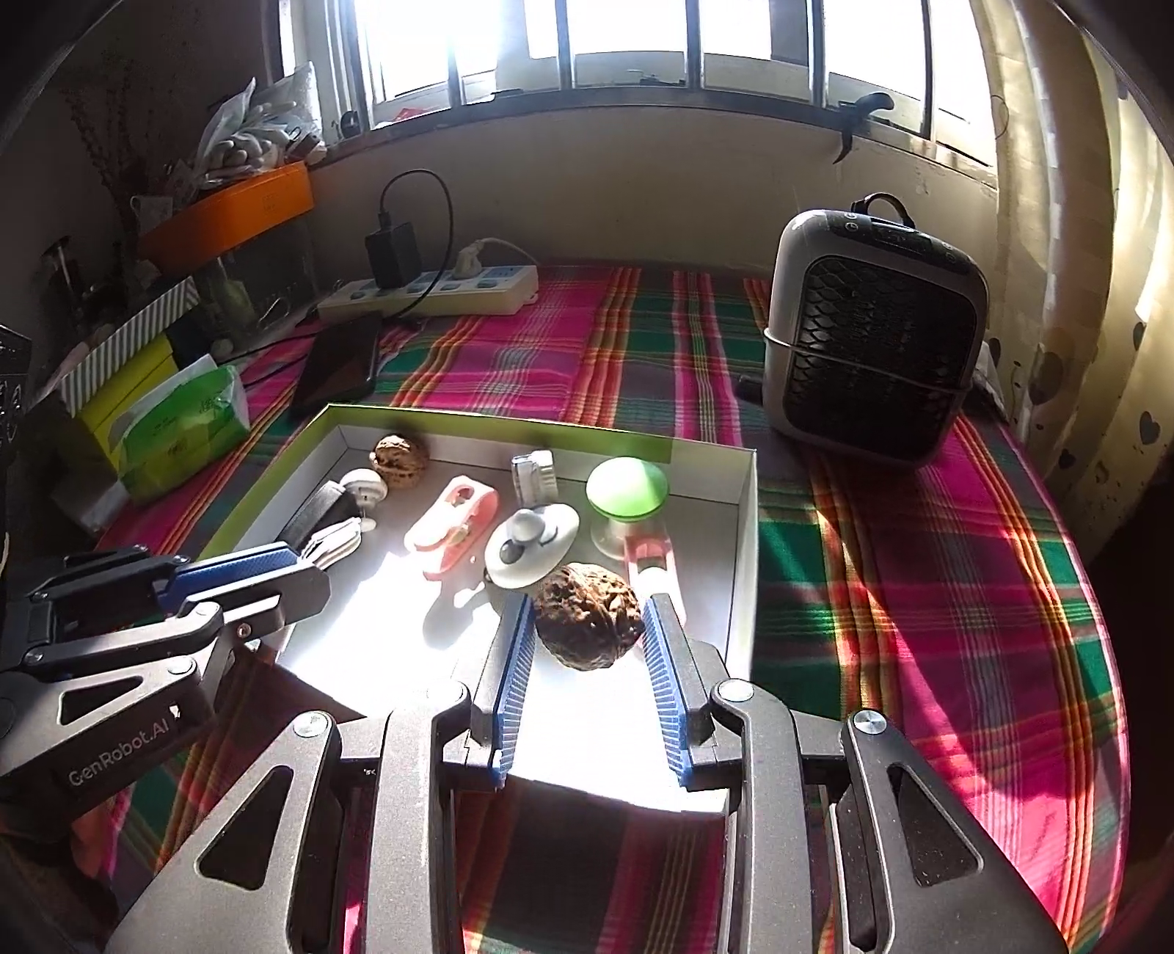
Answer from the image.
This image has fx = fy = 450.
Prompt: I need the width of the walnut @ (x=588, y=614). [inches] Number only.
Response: 1.1

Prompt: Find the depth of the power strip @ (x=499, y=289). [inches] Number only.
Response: 14.8

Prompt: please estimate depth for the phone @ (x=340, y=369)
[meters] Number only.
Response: 0.329

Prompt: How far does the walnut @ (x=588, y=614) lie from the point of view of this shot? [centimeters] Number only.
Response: 11.0

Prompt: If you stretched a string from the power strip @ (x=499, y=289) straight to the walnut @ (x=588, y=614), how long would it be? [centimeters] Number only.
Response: 34.9

